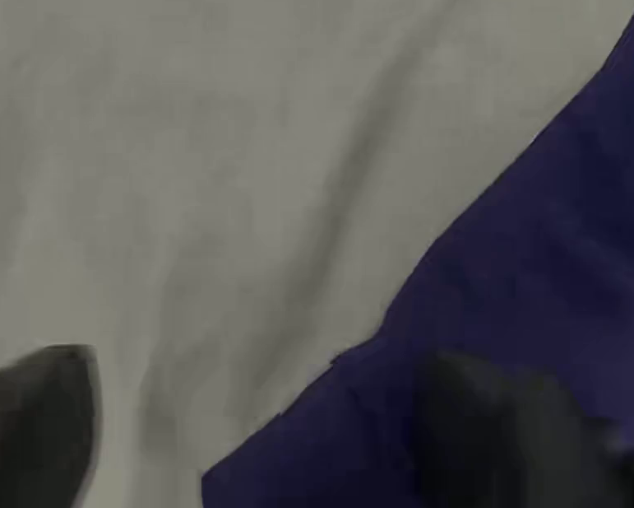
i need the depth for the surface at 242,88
0.168 meters.

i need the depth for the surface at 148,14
0.172 meters.

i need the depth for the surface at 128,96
0.163 meters.

